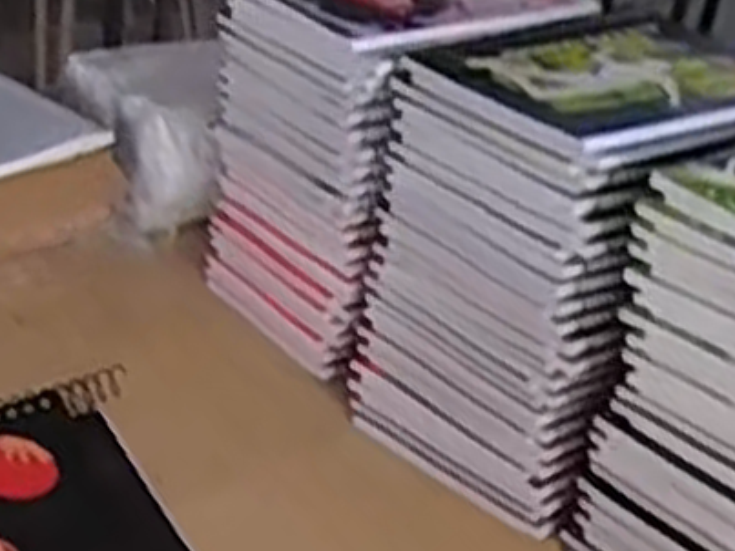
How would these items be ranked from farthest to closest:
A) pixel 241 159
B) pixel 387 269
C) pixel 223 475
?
pixel 241 159 > pixel 387 269 > pixel 223 475

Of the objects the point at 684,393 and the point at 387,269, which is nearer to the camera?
the point at 684,393

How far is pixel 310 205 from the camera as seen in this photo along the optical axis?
2.963 ft

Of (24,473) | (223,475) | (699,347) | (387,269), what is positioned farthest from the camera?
(387,269)

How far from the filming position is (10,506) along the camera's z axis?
16.74 inches

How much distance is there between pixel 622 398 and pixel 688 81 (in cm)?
20.2

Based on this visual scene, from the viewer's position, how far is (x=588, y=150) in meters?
0.75

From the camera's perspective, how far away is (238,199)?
1017mm

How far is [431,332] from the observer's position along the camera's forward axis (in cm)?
86.5

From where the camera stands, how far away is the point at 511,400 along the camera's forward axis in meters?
0.81

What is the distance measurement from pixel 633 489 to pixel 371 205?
242 mm

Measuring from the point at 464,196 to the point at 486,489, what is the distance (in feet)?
0.59

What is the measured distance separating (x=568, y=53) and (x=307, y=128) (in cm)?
17.1

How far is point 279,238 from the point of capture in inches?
38.73

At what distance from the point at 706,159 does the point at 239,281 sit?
1.279 feet

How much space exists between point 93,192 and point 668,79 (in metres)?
0.45

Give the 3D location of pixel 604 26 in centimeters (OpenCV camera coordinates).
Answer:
(14.6, -15.7, 92.1)

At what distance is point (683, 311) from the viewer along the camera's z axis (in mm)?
721

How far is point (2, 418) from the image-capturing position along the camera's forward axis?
0.46 meters

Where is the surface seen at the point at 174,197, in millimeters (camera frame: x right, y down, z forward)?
(-158, -64, 1098)

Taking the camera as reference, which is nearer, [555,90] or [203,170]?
[555,90]

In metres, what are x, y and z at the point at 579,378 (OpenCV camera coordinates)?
(0.115, 0.059, 0.786)

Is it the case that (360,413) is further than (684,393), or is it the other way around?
(360,413)
